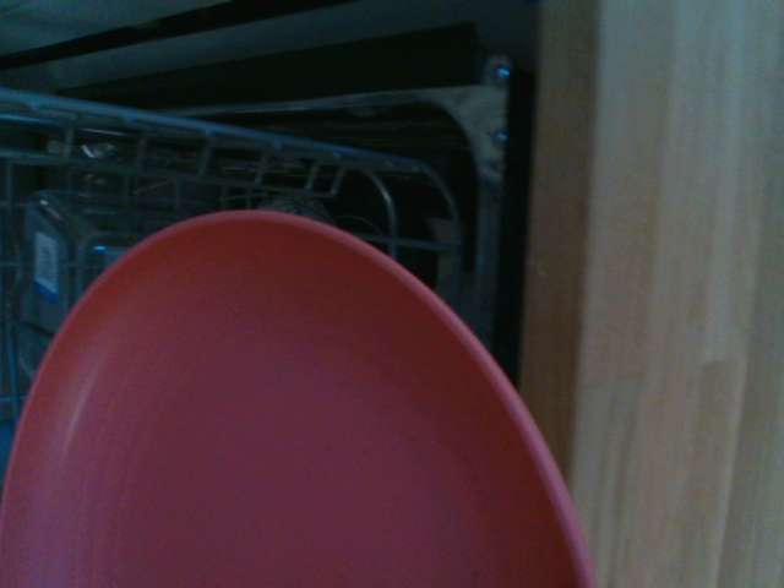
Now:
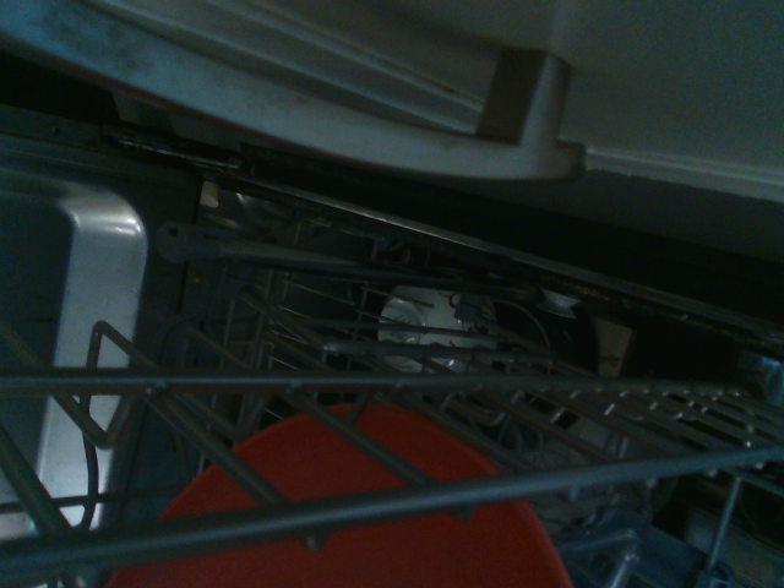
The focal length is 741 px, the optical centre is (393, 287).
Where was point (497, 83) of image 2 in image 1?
out of view
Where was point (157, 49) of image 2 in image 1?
out of view
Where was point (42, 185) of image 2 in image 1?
out of view
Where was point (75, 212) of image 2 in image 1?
out of view
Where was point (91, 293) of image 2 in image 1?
out of view
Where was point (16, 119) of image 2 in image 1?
out of view
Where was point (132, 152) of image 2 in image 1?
out of view
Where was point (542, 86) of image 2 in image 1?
out of view
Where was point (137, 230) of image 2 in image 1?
out of view
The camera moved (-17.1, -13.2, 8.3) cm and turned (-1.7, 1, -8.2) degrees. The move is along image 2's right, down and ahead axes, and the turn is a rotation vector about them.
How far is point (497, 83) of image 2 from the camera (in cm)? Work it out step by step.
In image 1: out of view, so can't triangulate
Estimated depth ≈ 14.5 cm
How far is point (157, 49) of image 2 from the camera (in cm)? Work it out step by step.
In image 1: out of view, so can't triangulate
Estimated depth ≈ 9.0 cm
